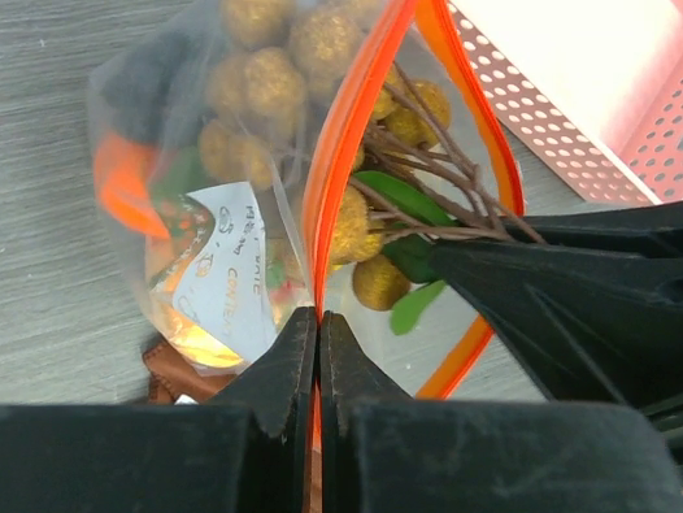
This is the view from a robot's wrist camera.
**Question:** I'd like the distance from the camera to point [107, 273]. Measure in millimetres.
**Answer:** Close to 336 mm.

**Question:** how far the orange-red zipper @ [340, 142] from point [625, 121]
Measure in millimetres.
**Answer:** Roughly 426 mm.

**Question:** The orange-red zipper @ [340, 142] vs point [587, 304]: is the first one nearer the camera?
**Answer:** Yes

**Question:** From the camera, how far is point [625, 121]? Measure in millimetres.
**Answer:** I'd estimate 459 mm.

